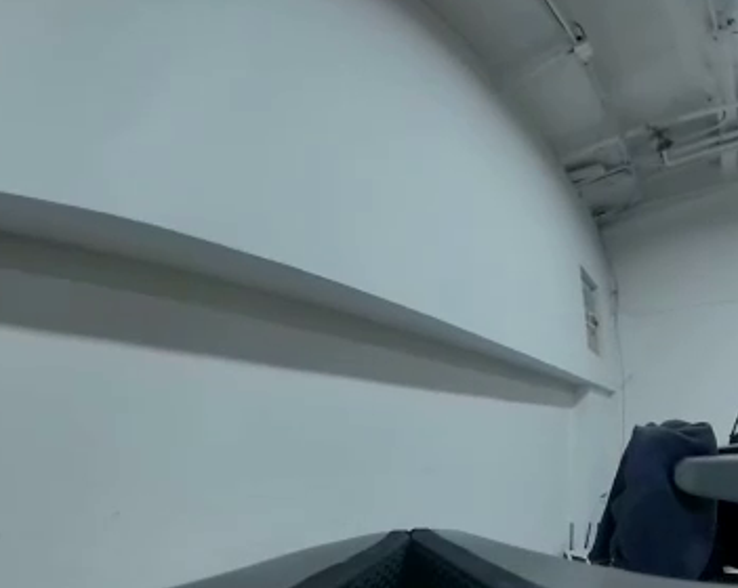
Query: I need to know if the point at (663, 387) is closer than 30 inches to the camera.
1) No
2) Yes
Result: 1
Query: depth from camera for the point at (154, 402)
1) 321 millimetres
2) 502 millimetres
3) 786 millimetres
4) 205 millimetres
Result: 2
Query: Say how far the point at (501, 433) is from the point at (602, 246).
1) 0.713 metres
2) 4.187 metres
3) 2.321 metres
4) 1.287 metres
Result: 3
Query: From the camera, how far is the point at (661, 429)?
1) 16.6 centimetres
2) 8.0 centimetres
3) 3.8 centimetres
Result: 1
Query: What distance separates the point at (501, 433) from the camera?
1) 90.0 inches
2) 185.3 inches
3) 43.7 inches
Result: 3
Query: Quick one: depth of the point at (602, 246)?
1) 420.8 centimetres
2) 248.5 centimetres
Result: 2
